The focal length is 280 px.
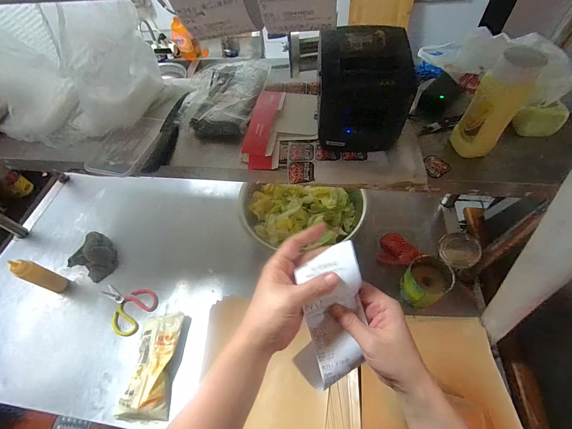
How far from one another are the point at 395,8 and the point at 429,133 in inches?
44.88

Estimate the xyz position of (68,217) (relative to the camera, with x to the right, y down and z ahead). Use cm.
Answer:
(-78.5, 1.2, 99.7)

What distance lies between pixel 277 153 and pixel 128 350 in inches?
26.13

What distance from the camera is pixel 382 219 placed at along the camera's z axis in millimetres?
847

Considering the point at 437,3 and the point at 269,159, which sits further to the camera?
the point at 437,3

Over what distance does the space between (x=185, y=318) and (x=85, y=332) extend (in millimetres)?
295

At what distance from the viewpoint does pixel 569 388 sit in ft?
2.151

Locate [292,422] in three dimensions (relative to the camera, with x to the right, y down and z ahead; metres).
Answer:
(0.016, 0.471, 0.628)

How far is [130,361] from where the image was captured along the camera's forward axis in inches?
28.33

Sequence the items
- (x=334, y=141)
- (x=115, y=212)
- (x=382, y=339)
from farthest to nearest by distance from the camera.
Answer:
1. (x=115, y=212)
2. (x=334, y=141)
3. (x=382, y=339)

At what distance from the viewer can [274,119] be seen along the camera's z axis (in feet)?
1.744

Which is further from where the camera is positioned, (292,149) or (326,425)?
(326,425)

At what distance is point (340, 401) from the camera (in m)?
0.625

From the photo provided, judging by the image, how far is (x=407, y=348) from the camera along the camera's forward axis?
1.117 feet

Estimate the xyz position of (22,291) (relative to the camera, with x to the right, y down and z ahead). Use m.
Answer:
(-0.807, 0.237, 0.848)

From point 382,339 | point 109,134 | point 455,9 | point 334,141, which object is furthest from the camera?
point 455,9

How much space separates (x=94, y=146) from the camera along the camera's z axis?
0.563m

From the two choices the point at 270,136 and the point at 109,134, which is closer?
the point at 270,136

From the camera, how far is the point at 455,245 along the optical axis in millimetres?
677

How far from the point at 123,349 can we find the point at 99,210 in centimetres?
52.9

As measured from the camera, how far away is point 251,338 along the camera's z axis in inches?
12.51

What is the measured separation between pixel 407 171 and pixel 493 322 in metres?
0.458

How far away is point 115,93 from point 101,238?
0.571m
